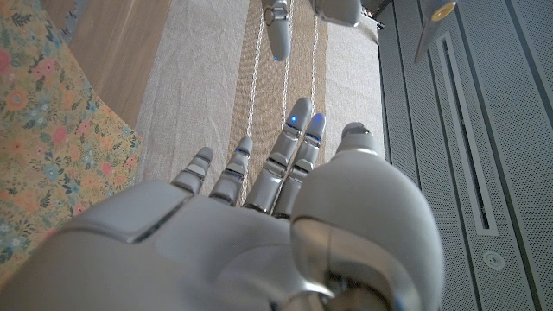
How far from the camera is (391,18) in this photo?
1.649 metres

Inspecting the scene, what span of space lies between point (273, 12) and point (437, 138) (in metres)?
1.466

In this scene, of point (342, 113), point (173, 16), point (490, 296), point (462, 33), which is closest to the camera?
point (173, 16)

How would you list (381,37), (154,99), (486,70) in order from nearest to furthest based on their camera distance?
1. (154,99)
2. (486,70)
3. (381,37)

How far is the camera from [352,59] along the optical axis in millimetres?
806

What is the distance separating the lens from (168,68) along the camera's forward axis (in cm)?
53.0

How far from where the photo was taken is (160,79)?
1.689 ft

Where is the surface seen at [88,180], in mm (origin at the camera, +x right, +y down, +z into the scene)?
(-291, 25, 292)

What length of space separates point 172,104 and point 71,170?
0.957 ft

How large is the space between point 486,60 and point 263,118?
134.1 centimetres

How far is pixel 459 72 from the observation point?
1165mm

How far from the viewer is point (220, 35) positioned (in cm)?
61.2

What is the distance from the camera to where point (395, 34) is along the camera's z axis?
1.588 metres

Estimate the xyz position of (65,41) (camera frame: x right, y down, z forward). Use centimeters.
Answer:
(-25.9, -13.5, 23.2)

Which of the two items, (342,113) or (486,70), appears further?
(486,70)

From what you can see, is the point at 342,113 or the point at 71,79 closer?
the point at 71,79

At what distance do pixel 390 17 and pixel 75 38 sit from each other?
83.65 inches

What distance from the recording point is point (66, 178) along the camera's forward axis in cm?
25.0

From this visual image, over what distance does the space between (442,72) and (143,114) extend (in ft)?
5.388

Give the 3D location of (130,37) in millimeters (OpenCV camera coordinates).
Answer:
(-295, -227, 378)

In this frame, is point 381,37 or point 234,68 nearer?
point 234,68

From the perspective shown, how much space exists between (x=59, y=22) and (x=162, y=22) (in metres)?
0.390

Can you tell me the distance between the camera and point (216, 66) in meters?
0.581
